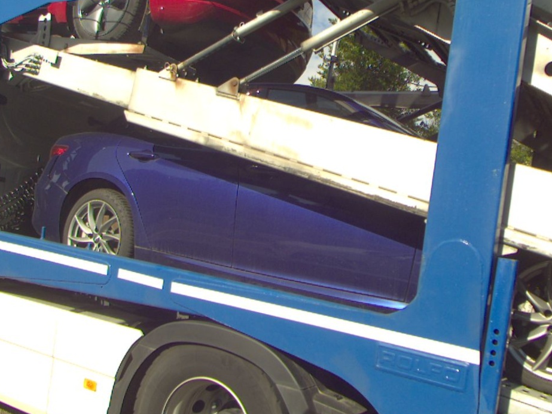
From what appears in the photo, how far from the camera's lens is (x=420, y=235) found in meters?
2.82

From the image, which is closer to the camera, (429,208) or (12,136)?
(429,208)

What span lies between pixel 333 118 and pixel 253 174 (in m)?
0.63

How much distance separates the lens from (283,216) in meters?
3.12

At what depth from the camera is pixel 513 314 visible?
2242 millimetres

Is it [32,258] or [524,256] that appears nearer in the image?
[524,256]

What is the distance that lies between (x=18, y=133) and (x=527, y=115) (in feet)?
13.6

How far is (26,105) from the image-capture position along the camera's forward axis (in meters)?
5.03

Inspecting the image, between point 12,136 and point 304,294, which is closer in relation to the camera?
point 304,294

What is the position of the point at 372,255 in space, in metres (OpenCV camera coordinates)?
(0.47, 0.23, 2.90)

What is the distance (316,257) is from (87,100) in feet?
11.5

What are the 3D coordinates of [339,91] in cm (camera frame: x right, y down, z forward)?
(32, -55, 299)

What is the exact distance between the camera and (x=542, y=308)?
2.21m

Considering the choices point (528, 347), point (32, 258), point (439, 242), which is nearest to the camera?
point (528, 347)

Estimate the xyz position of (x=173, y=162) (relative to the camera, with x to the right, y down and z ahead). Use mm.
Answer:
(-620, -257, 3566)

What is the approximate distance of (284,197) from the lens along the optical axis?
3.14 metres

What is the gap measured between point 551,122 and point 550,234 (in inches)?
16.6

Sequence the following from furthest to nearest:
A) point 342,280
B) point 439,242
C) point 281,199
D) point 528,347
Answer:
point 281,199 → point 342,280 → point 439,242 → point 528,347

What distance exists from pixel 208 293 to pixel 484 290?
1328 millimetres

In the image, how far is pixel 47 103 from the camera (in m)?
5.22

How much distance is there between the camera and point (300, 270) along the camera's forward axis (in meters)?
3.03

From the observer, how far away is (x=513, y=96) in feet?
7.55

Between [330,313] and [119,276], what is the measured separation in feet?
4.53
